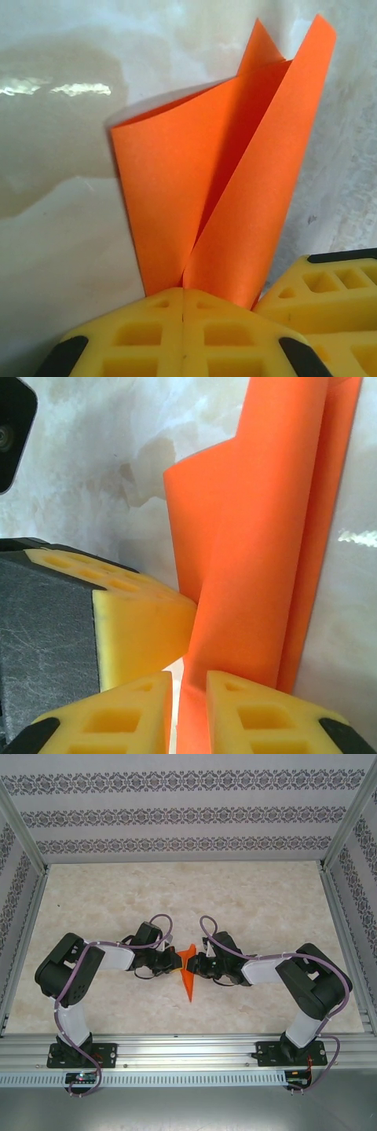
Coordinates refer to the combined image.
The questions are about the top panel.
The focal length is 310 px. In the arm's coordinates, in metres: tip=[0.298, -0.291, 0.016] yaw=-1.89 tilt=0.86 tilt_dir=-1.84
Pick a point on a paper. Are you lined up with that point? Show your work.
Paper: at (201, 204)
Going straight down, the gripper lands at: (175, 299)
Offset right in the image ≈ 0.005 m
Offset up in the image ≈ 0.032 m
Image right, in the arm's axes = (cos(yaw), sin(yaw)) = (cos(-1.89), sin(-1.89)) = (-0.314, -0.949)
Image up, in the arm's axes = (-sin(yaw), cos(yaw)) = (0.949, -0.314)
Move = offset right × image right + offset up × image up = 0.005 × (-0.314, -0.949) + 0.032 × (0.949, -0.314) = (0.029, -0.015) m
New position = tip + move = (0.298, -0.291) + (0.029, -0.015) = (0.327, -0.306) m
Length of the move = √(0.029² + (-0.015)²) = 0.033 m
Lined up (within 0.02 m)? 0.033 ≥ 0.02, so no
